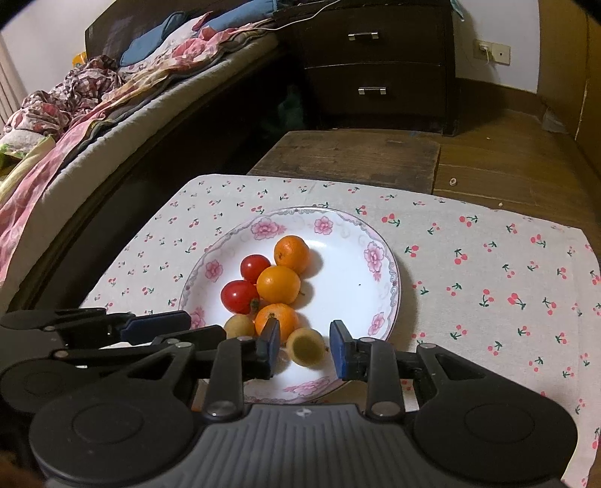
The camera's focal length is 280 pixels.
the white flowered plate at pixel x=379, y=259 camera distance = 22.1cm
Distance (the wooden bench at pixel x=353, y=158, the white flowered plate at pixel x=379, y=259) = 22.5cm
less depth (the bed at pixel x=94, y=113 vs the dark drawer chest at pixel x=376, y=64) = the bed
the spot at pixel x=200, y=330 distance from lens = 16.6cm
depth order the wooden bench at pixel x=353, y=158 vs the cherry-print cloth at pixel x=488, y=285 - farther = the wooden bench
the yellow-brown fruit at pixel x=239, y=326 depth estimate = 20.9cm
